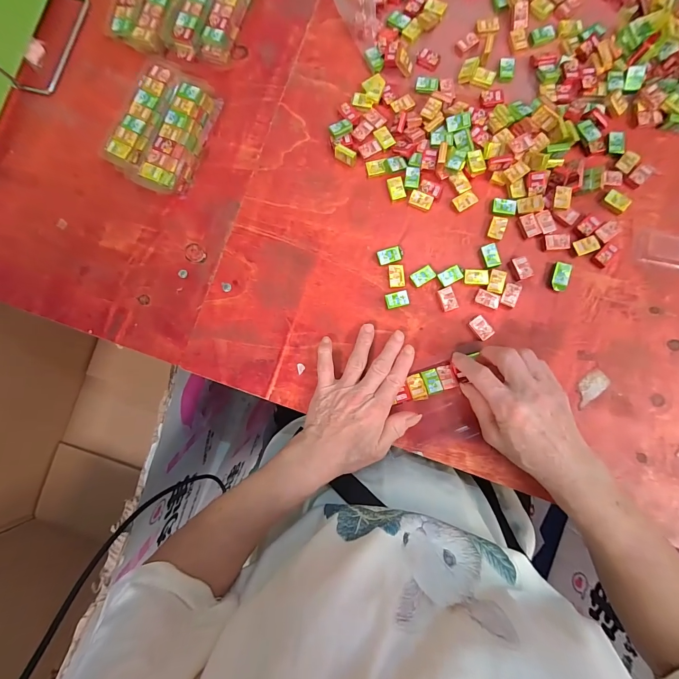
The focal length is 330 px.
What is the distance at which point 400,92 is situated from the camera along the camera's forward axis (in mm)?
397

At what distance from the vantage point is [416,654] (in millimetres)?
195

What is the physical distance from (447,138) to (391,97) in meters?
0.088

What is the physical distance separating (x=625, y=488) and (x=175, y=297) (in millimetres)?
533

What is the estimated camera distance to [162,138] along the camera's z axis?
1.231ft

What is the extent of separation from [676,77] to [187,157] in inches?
22.12

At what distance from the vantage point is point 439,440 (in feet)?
1.168

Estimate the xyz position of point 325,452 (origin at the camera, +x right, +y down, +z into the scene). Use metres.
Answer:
(-0.013, 0.111, 0.321)

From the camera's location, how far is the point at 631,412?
1.133 ft

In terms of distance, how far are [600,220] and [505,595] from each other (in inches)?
15.05

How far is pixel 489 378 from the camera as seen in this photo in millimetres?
303

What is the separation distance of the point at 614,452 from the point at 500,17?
52.2 cm

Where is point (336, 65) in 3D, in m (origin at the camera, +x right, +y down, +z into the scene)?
(-0.003, -0.344, 0.410)

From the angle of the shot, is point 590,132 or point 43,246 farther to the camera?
point 43,246

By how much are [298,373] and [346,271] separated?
0.131 metres

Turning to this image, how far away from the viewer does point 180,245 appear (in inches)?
15.69

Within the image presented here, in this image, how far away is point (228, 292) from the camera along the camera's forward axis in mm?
389

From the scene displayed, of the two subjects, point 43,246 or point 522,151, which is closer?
point 522,151

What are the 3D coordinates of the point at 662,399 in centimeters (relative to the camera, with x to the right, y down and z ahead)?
(34.0, 6.3, 34.3)

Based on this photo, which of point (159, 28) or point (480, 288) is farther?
point (159, 28)

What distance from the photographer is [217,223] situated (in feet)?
1.315
